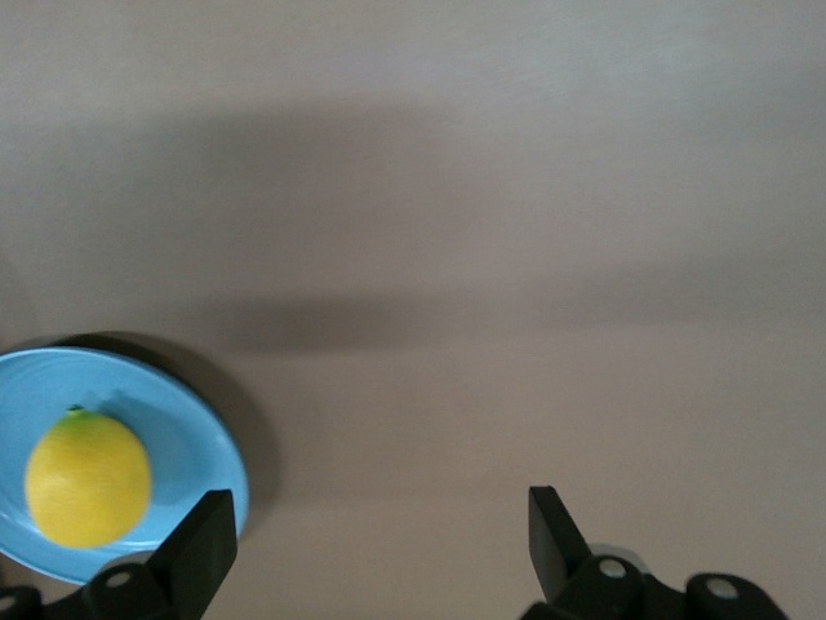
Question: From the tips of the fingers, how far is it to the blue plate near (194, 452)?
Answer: 8.9 in

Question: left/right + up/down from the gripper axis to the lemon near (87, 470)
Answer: left: 7.1 in, down: 1.8 in

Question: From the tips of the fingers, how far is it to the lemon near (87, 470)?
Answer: 8.7 in

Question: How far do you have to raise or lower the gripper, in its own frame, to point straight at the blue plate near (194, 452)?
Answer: down: 2.2 in

